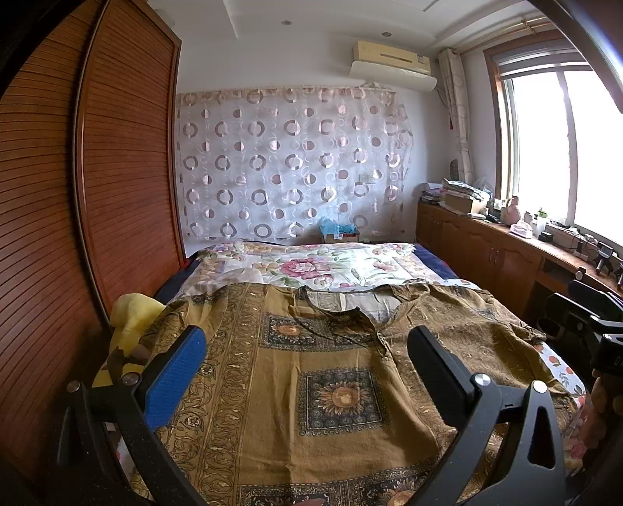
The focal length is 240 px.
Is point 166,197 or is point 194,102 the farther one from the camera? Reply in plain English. Comparing point 194,102 and point 166,197, the more distant object is point 194,102.
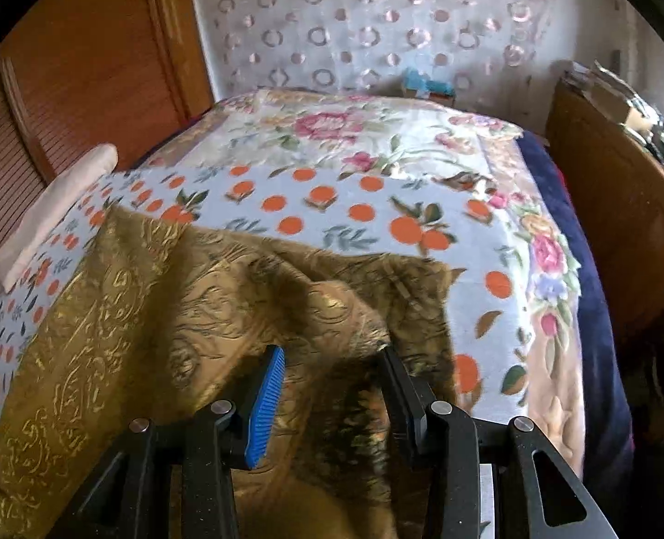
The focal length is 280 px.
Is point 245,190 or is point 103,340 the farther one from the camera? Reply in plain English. Comparing point 103,340 and point 245,190, the more distant object is point 245,190.
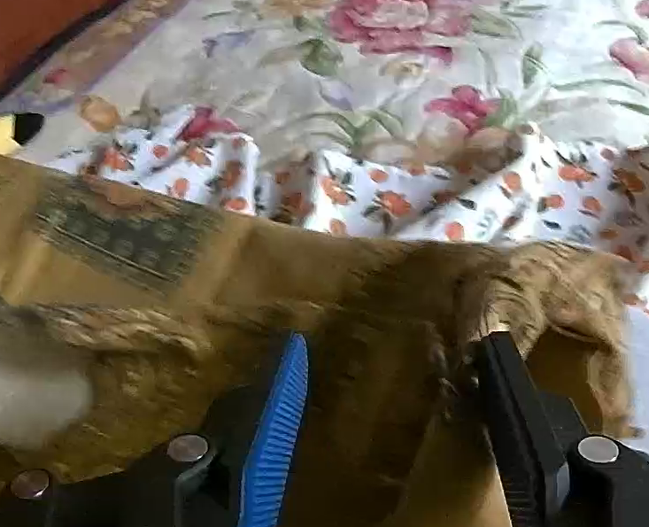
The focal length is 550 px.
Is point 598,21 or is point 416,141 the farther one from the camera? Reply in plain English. Comparing point 416,141 and point 598,21, the more distant object is point 598,21.
